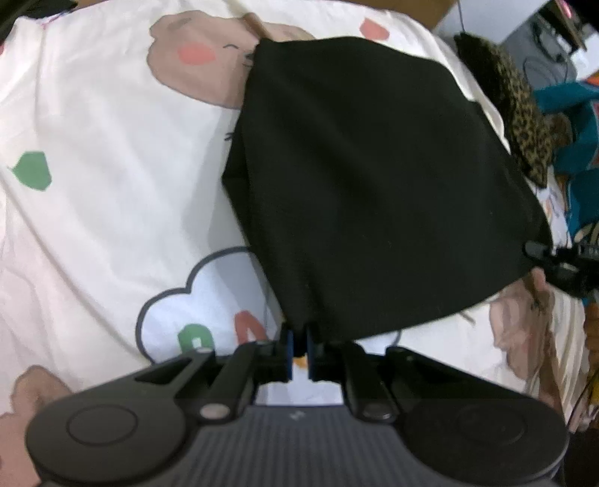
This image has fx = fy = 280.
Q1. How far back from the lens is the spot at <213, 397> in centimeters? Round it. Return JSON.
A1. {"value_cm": 6}

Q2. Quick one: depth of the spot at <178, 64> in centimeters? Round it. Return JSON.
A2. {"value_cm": 19}

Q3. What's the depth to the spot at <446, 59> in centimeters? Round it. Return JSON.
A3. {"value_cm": 33}

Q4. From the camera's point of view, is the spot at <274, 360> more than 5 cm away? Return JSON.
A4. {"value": true}

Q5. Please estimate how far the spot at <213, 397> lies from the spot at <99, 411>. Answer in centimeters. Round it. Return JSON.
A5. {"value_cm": 3}

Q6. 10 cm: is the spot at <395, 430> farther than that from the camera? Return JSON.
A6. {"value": false}

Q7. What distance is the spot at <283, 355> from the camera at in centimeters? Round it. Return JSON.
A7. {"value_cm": 10}

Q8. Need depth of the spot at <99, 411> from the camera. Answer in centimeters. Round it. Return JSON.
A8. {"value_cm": 5}

